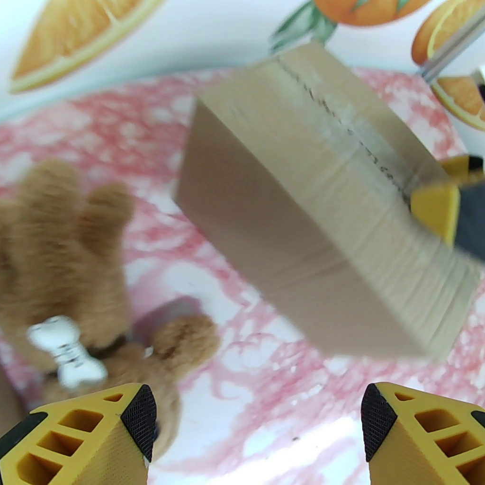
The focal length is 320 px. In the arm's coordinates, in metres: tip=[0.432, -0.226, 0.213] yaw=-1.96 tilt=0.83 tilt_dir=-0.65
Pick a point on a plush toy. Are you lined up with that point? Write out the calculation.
Plush toy: pixel (43, 253)
Where the gripper would land if it went straight down: (183, 362)
Error right in the picture ≈ -0.097 m
Error up in the picture ≈ 0.058 m
Picture right, in the arm's axes = (cos(yaw), sin(yaw)) = (cos(-1.96), sin(-1.96)) = (-0.379, -0.925)
Picture up, in the arm's axes = (-sin(yaw), cos(yaw)) = (0.925, -0.379)
Move = error right × picture right + error up × picture up = -0.097 × (-0.379, -0.925) + 0.058 × (0.925, -0.379) = (0.090, 0.068) m
Goal = tip + move = (0.432, -0.226) + (0.090, 0.068) = (0.522, -0.158) m
Distance to move = √(0.090² + 0.068²) = 0.113 m
Lined up (within 0.02 m)? 0.113 ≥ 0.02, so no
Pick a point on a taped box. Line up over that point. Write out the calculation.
Taped box: pixel (302, 170)
Where the gripper would land if it went straight down: (183, 362)
Error right in the picture ≈ 0.049 m
Error up in the picture ≈ 0.111 m
Picture right, in the arm's axes = (cos(yaw), sin(yaw)) = (cos(-1.96), sin(-1.96)) = (-0.379, -0.925)
Picture up, in the arm's axes = (-sin(yaw), cos(yaw)) = (0.925, -0.379)
Move = error right × picture right + error up × picture up = 0.049 × (-0.379, -0.925) + 0.111 × (0.925, -0.379) = (0.084, -0.087) m
Goal = tip + move = (0.432, -0.226) + (0.084, -0.087) = (0.516, -0.313) m
Distance to move = √(0.084² + (-0.087)²) = 0.121 m
Already lined up (within 0.02 m)? 0.121 ≥ 0.02, so no
